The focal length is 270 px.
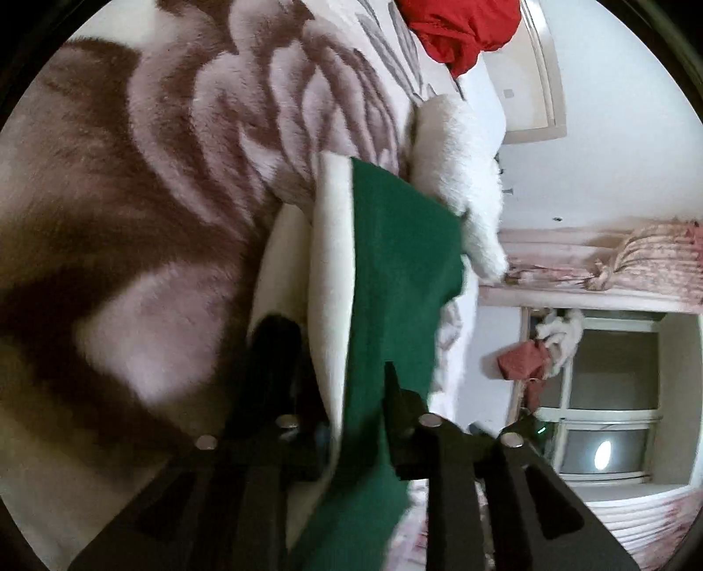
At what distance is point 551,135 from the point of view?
95.8 cm

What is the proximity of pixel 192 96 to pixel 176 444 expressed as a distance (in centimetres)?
17.5

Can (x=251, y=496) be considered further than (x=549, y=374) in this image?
No

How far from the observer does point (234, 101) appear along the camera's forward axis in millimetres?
112

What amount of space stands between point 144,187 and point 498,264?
1.259ft

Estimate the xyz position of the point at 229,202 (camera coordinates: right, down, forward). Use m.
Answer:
(-0.064, -0.052, 0.122)

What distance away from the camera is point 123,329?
0.262 ft

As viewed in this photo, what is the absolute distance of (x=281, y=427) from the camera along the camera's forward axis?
0.075 m

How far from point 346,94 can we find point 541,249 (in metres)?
1.661

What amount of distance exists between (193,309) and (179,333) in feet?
0.043

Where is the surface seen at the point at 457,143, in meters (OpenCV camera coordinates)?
(0.127, -0.193, 0.270)

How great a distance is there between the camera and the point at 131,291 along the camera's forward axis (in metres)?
0.083

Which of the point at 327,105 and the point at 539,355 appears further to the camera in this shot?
the point at 539,355

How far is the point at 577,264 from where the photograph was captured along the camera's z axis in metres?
1.166

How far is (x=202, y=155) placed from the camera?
104 mm

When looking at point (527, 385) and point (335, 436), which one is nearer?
point (335, 436)

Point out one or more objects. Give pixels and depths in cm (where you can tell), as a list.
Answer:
- red garment [457, 31]
- window [615, 395]
- white fluffy cover [457, 175]: 26.1 cm
- fluffy patterned blanket [131, 175]
- dark green garment [395, 263]

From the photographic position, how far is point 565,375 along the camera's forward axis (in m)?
1.489
